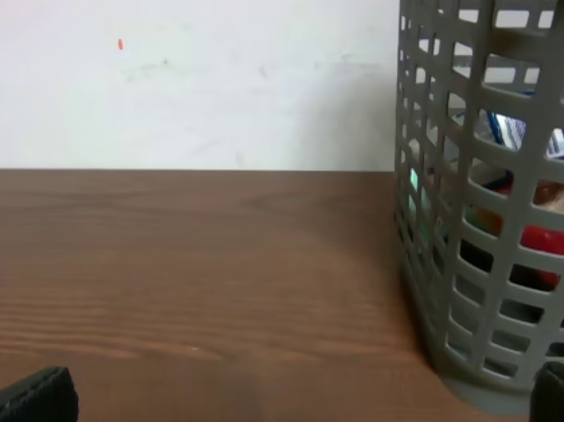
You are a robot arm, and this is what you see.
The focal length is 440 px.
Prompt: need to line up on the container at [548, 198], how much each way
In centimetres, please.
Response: right 12.4 cm / up 0.1 cm

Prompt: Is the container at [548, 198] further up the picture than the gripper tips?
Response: yes

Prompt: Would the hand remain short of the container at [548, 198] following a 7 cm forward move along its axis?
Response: yes

